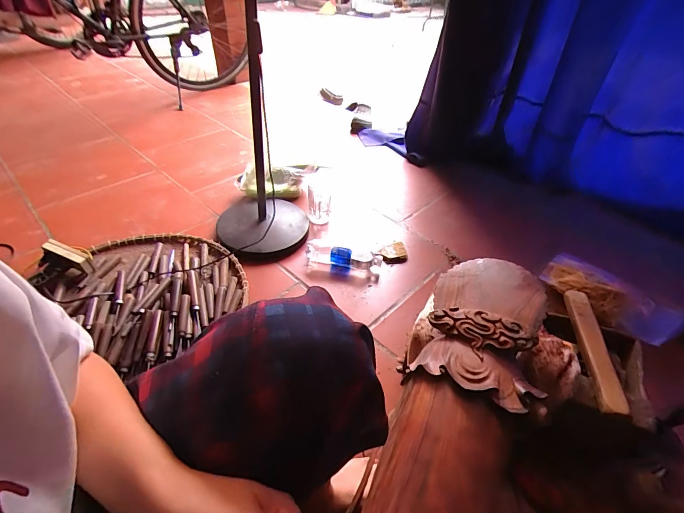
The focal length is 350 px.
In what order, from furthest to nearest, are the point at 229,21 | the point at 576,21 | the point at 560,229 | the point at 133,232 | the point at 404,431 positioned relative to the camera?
the point at 229,21
the point at 560,229
the point at 576,21
the point at 133,232
the point at 404,431

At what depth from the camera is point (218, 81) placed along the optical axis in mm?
2200

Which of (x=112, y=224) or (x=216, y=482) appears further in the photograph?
(x=112, y=224)

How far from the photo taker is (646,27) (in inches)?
43.90

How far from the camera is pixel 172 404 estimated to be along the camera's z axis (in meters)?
0.285

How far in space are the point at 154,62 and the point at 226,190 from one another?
1145mm

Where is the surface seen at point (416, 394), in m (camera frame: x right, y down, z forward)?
(0.105, 0.197, 0.501)

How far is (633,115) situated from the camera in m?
1.316

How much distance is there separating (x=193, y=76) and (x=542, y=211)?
2.089 meters

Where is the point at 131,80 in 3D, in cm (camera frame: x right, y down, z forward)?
(-128.1, -106.7, 214.5)

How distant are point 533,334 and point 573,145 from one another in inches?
53.05

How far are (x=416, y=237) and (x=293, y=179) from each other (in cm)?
45.7

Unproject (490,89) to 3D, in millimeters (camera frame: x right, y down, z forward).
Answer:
(632, -715, 1512)

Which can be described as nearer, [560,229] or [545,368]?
[545,368]

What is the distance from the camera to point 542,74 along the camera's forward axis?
1.405m

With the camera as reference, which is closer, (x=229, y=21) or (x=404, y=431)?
(x=404, y=431)

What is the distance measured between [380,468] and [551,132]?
1595 millimetres

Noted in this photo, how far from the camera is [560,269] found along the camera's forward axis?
0.917m

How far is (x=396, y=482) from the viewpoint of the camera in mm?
426

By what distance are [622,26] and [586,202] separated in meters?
0.725

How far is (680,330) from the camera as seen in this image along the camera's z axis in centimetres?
79.6

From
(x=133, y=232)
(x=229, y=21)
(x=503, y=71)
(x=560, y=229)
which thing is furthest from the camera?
(x=229, y=21)

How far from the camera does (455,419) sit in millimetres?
459
